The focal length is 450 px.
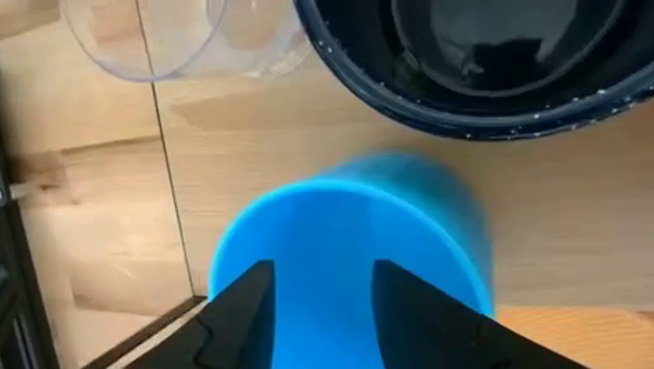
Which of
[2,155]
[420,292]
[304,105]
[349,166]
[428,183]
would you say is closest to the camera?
[420,292]

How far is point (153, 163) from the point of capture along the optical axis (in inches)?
12.13

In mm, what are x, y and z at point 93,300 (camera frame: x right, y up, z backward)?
(-198, -98, -358)

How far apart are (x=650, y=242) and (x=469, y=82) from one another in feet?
0.299

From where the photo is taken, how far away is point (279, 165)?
0.740ft

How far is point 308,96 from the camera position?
214 millimetres

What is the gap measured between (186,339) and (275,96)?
0.555 feet

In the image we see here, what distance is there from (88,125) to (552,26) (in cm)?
30.2

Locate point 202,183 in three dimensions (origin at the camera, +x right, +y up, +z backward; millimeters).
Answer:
(-70, 1, -243)

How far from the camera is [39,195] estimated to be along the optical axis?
356mm

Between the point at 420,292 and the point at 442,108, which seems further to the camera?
the point at 442,108

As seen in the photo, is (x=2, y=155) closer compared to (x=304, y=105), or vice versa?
(x=304, y=105)

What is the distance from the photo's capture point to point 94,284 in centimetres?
35.3

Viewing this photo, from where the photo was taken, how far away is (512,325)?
22.8cm

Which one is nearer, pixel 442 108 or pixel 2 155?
pixel 442 108

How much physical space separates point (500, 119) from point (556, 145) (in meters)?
0.091

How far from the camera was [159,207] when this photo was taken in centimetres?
31.4

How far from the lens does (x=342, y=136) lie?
0.695 ft

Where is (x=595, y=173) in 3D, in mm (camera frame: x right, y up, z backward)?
(103, 4, -180)

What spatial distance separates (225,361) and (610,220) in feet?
0.572

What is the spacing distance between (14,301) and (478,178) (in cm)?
39.2

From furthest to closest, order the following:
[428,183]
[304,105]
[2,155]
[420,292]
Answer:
[2,155]
[304,105]
[428,183]
[420,292]

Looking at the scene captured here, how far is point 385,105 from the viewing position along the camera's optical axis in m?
0.117
